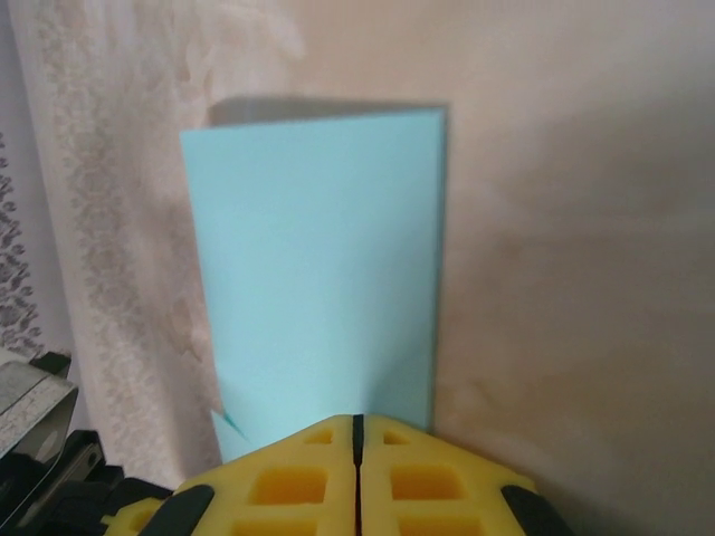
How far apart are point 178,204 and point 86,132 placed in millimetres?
184

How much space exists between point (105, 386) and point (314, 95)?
452 mm

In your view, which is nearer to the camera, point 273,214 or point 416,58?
point 416,58

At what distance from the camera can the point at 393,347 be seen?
0.286 ft

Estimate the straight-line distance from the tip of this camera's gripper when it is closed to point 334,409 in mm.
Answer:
15

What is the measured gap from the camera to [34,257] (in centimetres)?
61.1

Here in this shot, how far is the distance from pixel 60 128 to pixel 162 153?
28.9cm

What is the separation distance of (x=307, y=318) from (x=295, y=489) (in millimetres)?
42

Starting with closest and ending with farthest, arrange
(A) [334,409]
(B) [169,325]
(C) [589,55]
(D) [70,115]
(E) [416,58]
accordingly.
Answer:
(C) [589,55] < (E) [416,58] < (A) [334,409] < (B) [169,325] < (D) [70,115]

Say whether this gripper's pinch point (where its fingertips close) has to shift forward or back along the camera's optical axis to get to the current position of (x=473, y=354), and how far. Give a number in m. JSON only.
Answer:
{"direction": "back", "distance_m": 0.019}

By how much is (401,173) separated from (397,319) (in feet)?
0.091

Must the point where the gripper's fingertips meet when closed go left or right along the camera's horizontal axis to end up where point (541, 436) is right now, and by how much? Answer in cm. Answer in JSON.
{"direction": "right", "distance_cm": 2.7}

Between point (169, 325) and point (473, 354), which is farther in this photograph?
point (169, 325)

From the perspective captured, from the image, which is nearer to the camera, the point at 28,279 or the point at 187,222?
the point at 187,222

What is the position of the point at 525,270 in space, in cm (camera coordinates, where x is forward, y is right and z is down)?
(6.4, 2.5, 0.0)

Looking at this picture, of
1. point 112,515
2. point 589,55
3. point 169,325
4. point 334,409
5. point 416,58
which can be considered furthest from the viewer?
point 169,325

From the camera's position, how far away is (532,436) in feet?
0.222

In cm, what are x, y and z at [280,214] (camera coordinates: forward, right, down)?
(10.4, -1.8, -1.4)

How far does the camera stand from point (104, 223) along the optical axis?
303 mm

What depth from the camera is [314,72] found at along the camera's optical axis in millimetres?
95

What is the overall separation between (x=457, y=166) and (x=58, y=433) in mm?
171

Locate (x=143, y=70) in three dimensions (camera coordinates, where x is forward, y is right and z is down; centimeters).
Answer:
(18.4, -9.0, -8.5)

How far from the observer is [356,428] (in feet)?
0.273

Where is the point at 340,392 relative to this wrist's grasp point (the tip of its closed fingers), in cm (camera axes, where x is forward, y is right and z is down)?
(1.0, -0.5, -0.7)

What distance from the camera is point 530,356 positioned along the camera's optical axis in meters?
0.066

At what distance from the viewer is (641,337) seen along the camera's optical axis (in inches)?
2.11

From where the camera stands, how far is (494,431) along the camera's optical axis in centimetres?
7.3
